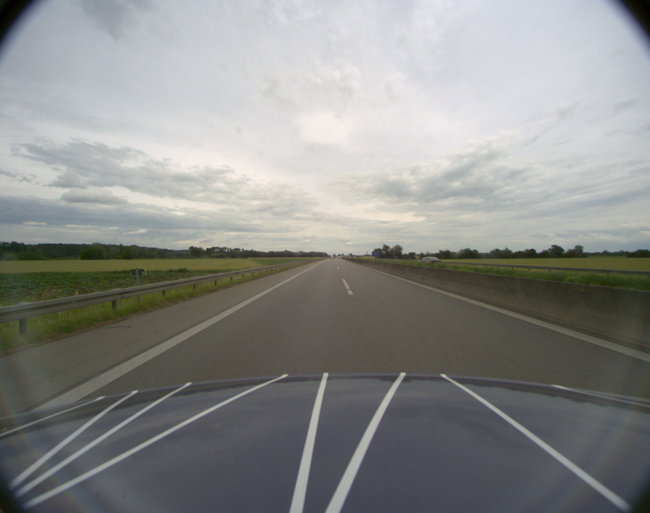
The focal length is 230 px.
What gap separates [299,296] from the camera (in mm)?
9479

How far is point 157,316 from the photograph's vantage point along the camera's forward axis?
272 inches

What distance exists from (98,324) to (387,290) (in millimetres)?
9702

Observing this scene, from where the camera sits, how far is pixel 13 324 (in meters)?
4.38

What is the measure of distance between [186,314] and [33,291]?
30.1 metres

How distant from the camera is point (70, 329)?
5.19 metres

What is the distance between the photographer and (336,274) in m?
20.1

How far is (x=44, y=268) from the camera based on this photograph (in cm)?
5875

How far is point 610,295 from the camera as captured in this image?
15.1ft

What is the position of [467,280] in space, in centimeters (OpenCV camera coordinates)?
(510, 79, 823)

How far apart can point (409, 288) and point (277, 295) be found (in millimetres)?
6205

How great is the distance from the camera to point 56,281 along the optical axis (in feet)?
108

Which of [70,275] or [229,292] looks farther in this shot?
[70,275]

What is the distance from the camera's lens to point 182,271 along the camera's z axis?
51.4m

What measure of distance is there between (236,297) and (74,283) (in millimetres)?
35345

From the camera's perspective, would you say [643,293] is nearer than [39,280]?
Yes

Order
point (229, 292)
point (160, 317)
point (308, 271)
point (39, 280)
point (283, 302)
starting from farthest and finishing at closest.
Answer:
point (39, 280) → point (308, 271) → point (229, 292) → point (283, 302) → point (160, 317)

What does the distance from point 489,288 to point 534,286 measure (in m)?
1.50

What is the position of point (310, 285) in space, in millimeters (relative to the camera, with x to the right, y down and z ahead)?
(-933, 1507, 13119)

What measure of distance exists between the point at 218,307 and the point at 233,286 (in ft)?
17.9

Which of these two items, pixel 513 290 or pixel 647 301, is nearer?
pixel 647 301

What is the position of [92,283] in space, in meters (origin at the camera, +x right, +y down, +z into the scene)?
(-31.07, 3.24, 30.31)

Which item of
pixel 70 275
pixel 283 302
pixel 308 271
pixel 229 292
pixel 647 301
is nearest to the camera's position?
pixel 647 301
